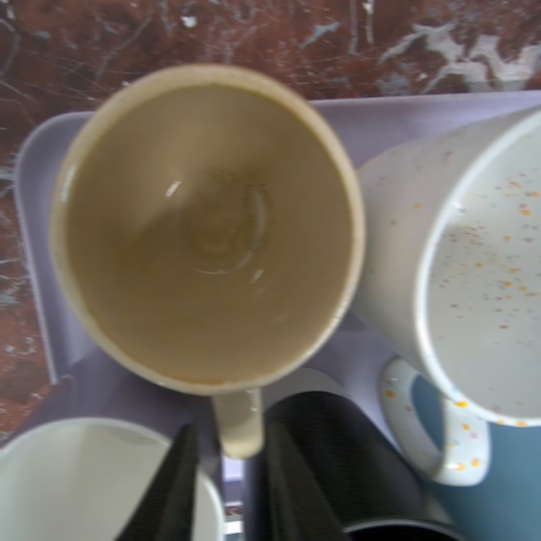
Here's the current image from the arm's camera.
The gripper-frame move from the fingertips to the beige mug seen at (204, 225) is 1.2 cm left, 4.0 cm up and 7.9 cm forward.
